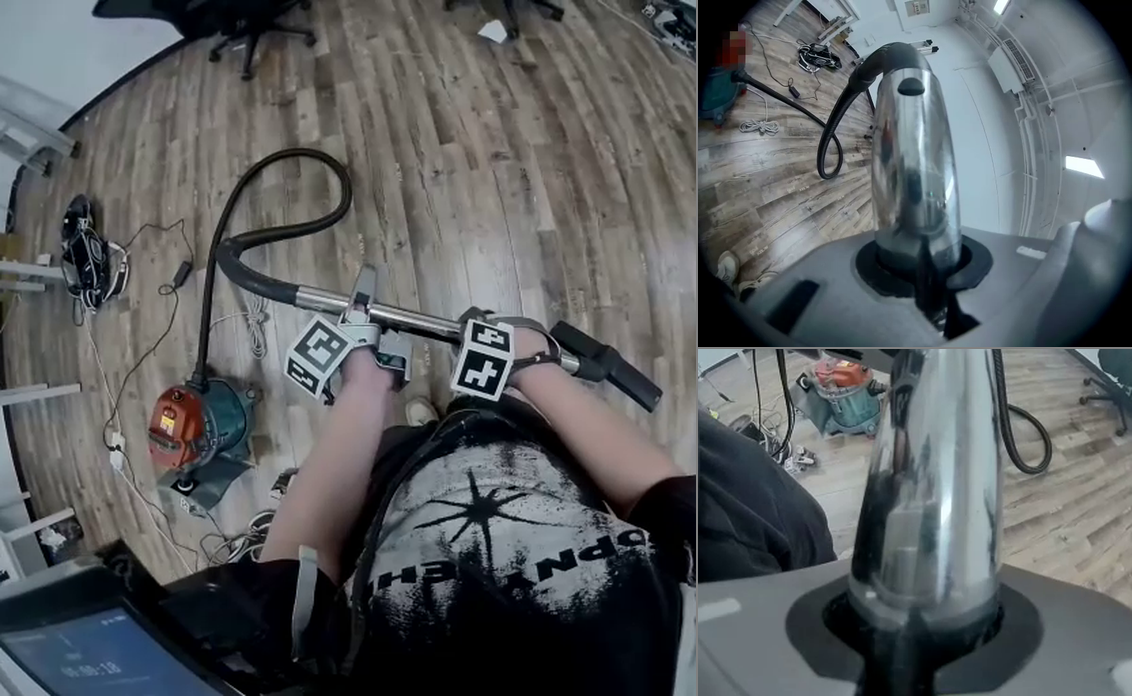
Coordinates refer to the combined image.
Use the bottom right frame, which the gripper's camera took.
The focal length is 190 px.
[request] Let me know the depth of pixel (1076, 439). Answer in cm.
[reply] 95.2 centimetres
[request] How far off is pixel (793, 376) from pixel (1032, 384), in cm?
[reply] 224.6 centimetres
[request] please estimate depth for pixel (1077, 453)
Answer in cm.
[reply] 92.9 centimetres
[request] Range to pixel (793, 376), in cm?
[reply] 133.1 centimetres
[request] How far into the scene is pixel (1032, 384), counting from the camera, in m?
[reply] 1.113 metres
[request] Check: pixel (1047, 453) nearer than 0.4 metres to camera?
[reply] No
